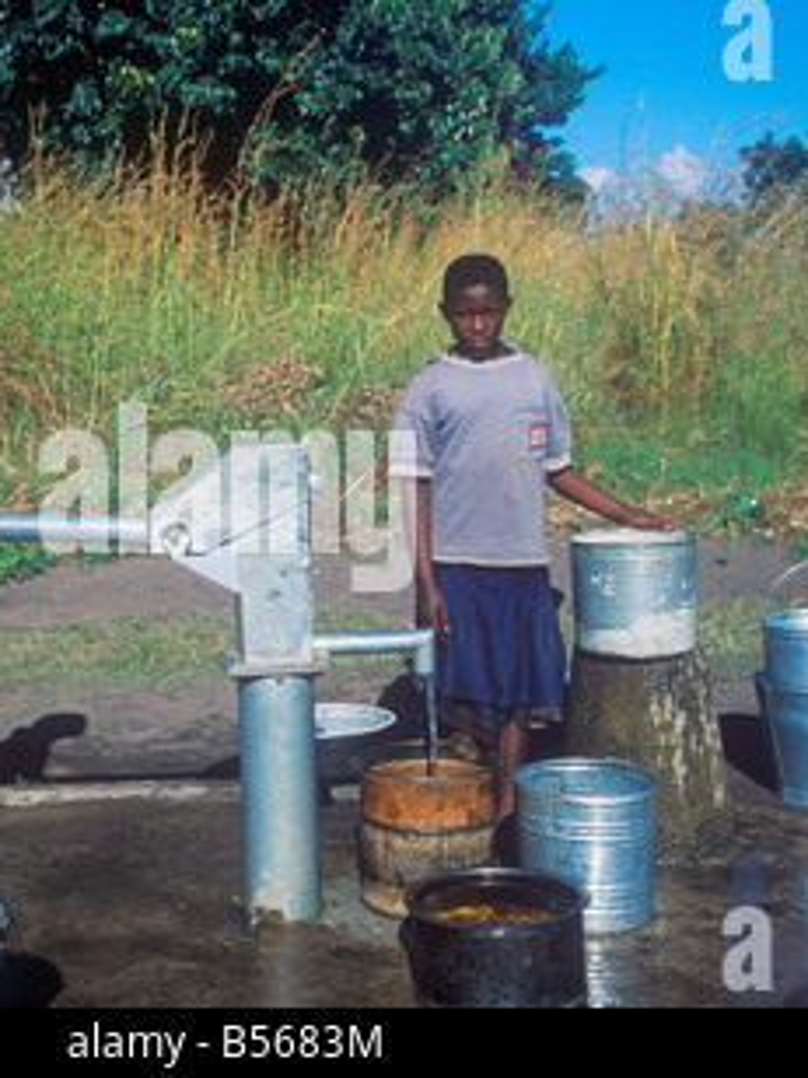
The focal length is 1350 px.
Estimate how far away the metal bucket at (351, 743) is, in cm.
435.2
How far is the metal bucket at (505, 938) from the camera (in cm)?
268.0
